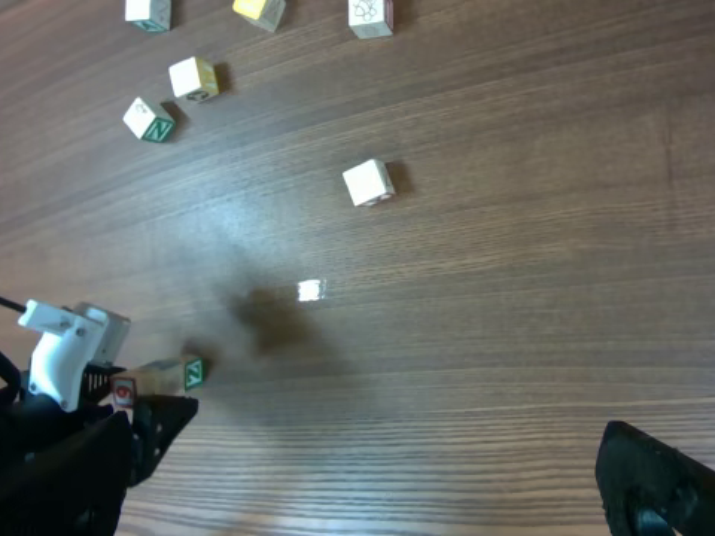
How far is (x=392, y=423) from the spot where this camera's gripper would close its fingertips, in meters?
0.363

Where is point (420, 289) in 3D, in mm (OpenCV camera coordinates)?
(56, 19, 424)

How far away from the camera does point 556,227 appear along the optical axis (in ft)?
1.258

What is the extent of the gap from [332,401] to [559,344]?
0.210 m

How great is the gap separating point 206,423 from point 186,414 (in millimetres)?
95

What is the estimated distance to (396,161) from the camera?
42.4cm

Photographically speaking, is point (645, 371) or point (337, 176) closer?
point (645, 371)

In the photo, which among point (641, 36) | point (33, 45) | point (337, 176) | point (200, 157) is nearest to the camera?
point (641, 36)

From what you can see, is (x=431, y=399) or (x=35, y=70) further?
(x=35, y=70)

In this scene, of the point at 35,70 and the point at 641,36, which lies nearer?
the point at 641,36

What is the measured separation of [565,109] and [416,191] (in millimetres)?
134

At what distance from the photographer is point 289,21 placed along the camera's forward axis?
449 millimetres

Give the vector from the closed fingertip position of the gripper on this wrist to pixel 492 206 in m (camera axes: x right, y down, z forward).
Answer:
(0.111, -0.086, 0.304)

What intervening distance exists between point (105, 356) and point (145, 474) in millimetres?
97

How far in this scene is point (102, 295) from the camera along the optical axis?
54.7 centimetres

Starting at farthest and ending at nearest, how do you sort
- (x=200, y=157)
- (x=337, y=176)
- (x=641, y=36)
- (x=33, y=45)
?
1. (x=33, y=45)
2. (x=200, y=157)
3. (x=337, y=176)
4. (x=641, y=36)

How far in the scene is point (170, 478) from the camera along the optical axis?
20.90 inches

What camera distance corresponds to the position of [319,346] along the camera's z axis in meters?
0.460

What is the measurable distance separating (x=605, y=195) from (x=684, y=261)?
0.075 metres

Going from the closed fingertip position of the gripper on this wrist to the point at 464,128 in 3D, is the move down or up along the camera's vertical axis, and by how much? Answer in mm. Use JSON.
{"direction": "up", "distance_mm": 151}

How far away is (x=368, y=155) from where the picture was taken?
43.2cm

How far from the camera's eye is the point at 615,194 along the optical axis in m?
0.368

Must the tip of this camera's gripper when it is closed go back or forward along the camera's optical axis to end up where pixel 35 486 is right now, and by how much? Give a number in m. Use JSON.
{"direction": "back", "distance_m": 0.026}

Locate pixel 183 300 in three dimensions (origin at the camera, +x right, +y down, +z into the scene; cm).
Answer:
(-18.2, 3.4, 50.9)

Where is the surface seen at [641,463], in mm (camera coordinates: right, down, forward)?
(48, 33, 80)

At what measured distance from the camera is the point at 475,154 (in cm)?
40.1

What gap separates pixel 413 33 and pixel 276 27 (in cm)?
13.3
